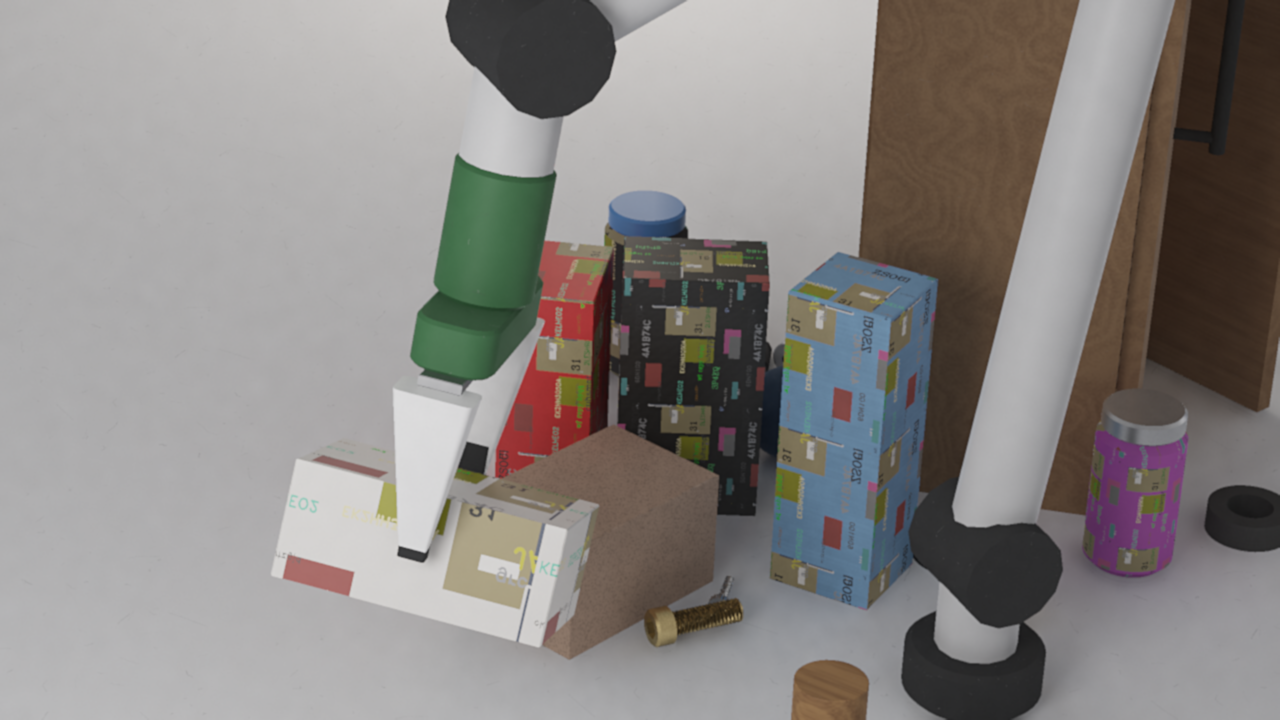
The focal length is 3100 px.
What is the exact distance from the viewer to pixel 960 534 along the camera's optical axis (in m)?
1.859

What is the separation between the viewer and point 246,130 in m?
2.653

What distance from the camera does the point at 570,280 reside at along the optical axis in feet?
6.712

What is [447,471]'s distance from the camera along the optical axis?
161.7 cm

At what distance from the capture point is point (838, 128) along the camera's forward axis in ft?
8.868

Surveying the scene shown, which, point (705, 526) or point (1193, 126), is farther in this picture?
point (1193, 126)

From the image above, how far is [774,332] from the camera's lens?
2353 millimetres

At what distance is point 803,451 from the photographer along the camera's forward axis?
1.982 metres

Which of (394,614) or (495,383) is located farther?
(394,614)

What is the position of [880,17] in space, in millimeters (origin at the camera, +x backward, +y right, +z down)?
(-1996, 155, -221)

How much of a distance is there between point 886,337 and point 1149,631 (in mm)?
271

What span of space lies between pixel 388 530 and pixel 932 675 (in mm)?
398

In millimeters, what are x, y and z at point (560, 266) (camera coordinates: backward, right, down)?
(-2064, -53, -62)

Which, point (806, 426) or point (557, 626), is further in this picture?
point (806, 426)

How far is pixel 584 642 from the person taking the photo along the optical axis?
194.8 centimetres

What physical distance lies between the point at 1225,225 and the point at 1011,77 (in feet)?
1.028

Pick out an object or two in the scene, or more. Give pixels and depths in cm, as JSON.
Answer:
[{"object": "bolt", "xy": [689, 620], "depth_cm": 196.1}]

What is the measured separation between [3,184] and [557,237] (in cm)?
46.0
